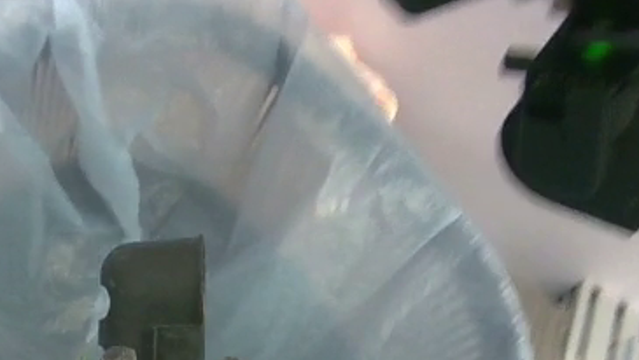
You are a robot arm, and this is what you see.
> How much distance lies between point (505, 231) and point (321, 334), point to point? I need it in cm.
48.0 centimetres.
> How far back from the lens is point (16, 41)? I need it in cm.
27.6 centimetres.
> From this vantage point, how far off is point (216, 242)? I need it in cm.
34.7 centimetres.
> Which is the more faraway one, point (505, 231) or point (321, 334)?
Point (505, 231).
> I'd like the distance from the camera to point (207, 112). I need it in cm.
33.8 centimetres.
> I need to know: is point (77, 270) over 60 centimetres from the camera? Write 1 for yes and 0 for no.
0
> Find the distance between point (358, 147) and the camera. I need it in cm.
33.6 centimetres.
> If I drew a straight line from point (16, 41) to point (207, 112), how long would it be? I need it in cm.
9.1 centimetres.
